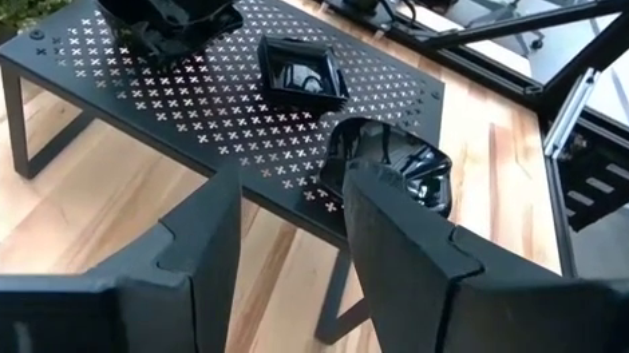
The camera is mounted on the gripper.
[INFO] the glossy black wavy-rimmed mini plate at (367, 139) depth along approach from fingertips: 18 cm
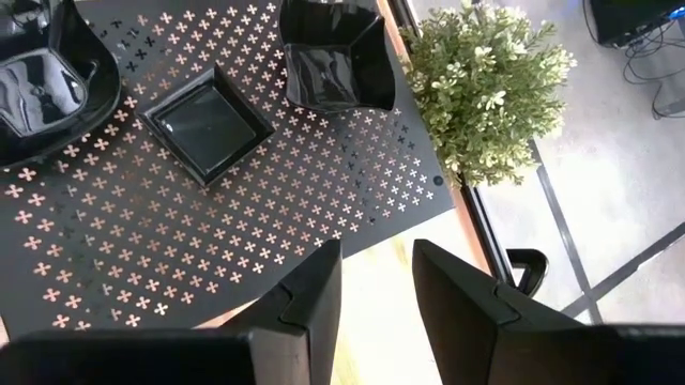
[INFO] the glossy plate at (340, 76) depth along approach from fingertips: 21 cm
